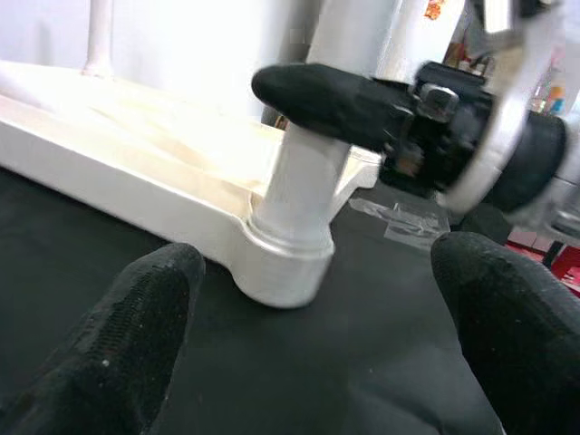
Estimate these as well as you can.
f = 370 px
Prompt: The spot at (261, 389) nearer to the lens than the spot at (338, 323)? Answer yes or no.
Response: Yes.

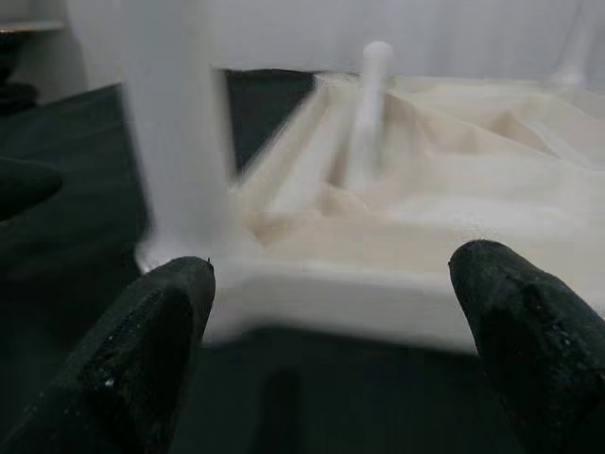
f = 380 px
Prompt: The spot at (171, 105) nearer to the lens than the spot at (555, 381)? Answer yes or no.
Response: No.

